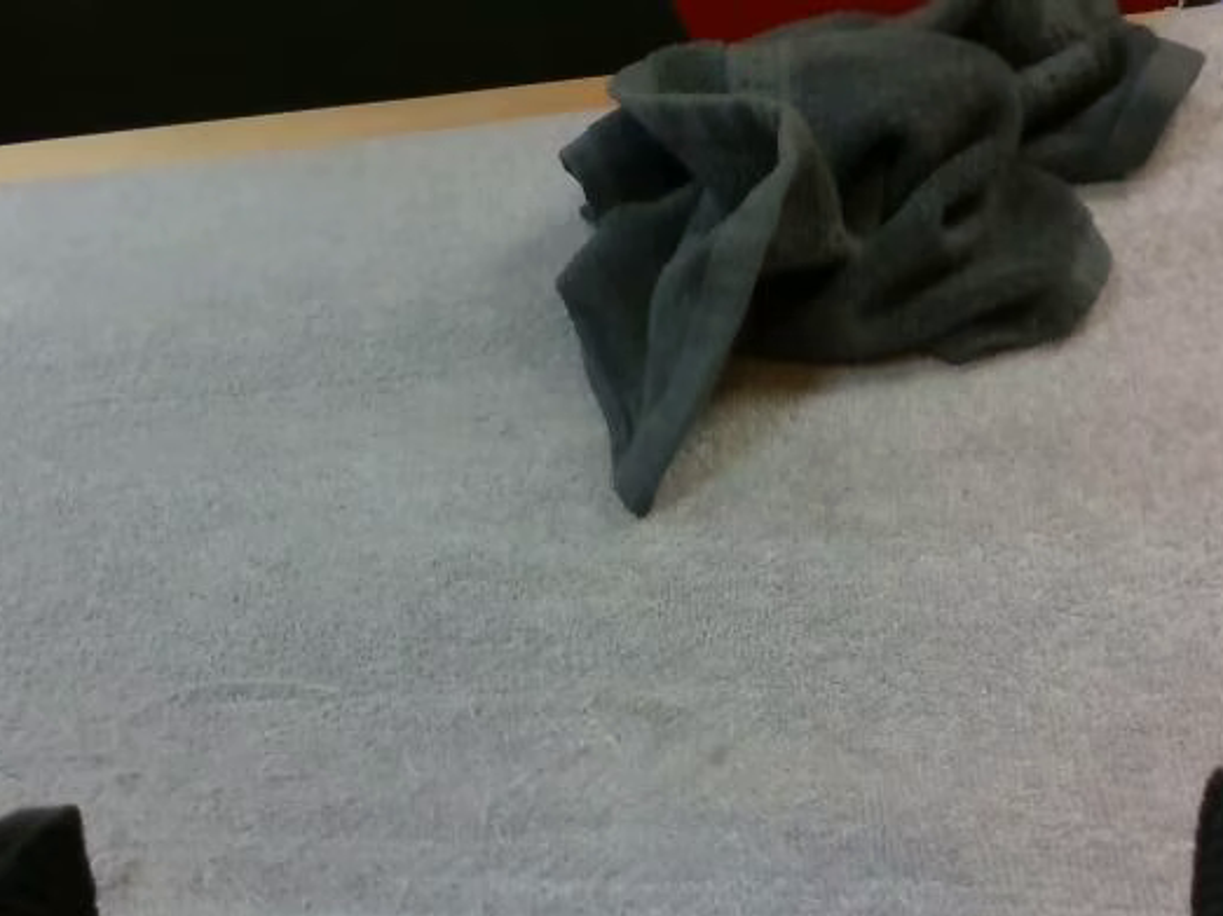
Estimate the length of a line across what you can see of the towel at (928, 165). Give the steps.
True span: about 25.9 cm
Edges: (573, 315), (1195, 53)
Span in the image = sqrt((1195 - 573)^2 + (315 - 53)^2) = 675 px
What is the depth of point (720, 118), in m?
0.48
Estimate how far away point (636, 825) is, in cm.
38.6
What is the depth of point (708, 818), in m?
0.38
